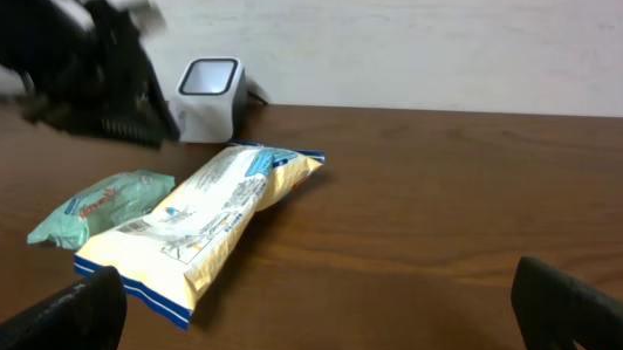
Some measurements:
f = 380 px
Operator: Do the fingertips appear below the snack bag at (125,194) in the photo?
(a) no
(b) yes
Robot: (b) yes
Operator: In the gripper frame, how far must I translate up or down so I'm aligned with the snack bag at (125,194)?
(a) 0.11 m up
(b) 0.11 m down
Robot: (b) 0.11 m down
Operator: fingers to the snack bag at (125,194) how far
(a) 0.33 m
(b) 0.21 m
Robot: (a) 0.33 m
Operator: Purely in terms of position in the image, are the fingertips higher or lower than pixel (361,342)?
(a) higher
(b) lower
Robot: (a) higher
